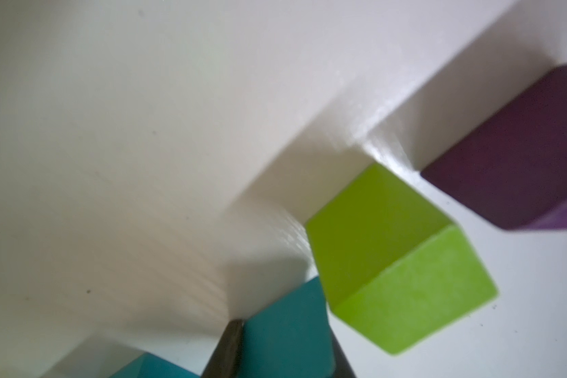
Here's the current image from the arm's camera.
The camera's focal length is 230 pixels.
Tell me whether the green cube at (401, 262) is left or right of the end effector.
right
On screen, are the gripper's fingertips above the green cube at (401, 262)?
no
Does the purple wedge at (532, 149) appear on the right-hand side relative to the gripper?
yes
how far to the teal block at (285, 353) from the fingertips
about 2.5 centimeters
